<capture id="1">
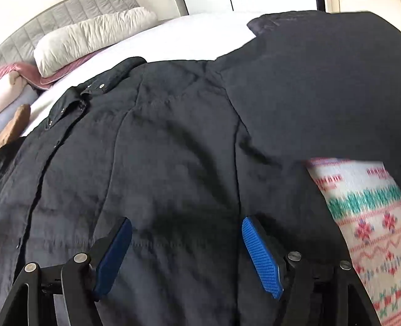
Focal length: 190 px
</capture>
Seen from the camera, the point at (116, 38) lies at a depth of 100.2 cm.
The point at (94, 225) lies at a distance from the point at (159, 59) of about 44.8 cm.
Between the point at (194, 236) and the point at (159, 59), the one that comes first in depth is the point at (194, 236).
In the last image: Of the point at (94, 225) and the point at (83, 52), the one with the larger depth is the point at (83, 52).
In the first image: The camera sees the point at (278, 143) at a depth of 13.2 cm.
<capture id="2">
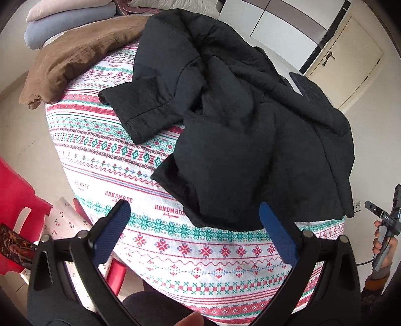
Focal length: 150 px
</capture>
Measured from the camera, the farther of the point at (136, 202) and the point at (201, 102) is the point at (201, 102).
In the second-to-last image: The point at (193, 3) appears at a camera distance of 171.9 cm.
